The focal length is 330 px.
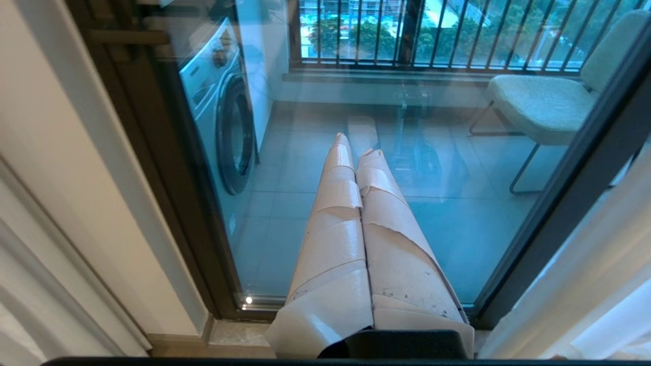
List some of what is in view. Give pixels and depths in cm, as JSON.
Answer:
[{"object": "chair", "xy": [539, 101], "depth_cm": 60.3}]

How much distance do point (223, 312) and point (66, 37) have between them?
928 mm

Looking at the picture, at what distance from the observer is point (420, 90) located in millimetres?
604

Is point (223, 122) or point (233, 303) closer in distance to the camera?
point (223, 122)

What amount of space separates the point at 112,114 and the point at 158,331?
29.26 inches

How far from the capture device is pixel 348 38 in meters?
0.55

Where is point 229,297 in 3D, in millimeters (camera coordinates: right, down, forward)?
(-325, 353, 1067)

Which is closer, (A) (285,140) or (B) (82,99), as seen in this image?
(B) (82,99)

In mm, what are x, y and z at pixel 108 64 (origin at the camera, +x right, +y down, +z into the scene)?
(-359, -206, 522)

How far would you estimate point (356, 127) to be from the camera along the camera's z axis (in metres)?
0.67

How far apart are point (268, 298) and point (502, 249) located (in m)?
0.77

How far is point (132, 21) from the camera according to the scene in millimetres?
478

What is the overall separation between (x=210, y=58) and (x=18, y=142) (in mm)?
339

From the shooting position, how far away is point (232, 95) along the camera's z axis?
0.63 m

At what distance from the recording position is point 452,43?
1.779 feet

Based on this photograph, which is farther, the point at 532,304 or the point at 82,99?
the point at 532,304

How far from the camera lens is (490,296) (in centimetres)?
105.0

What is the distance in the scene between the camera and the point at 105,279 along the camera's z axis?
0.80 meters
